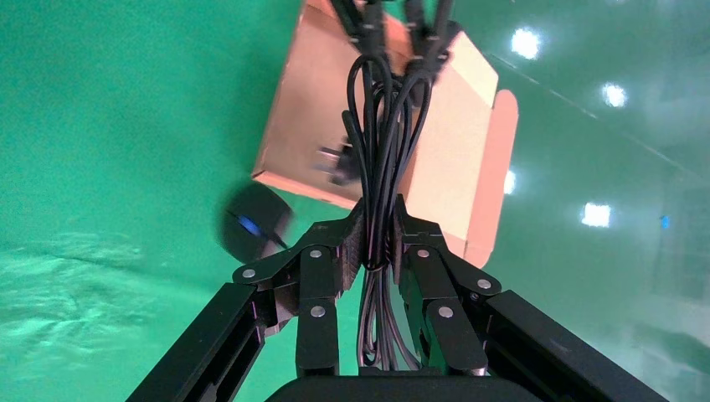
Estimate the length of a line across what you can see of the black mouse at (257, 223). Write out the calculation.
Actual size ≈ 7.1 cm
Opposite edges: (223, 217), (286, 229)
Apparent size = sqrt((286 - 223)^2 + (229 - 217)^2) = 64 px
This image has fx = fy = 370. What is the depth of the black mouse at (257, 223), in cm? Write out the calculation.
Depth = focal length * actual size / apparent size = 370 * 7.1 / 64 = 41.0 cm
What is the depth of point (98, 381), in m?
0.36
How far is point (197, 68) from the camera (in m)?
0.40
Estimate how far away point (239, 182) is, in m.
0.42
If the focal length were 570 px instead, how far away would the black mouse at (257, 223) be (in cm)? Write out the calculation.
Depth = focal length * actual size / apparent size = 570 * 7.1 / 64 = 63.2 cm
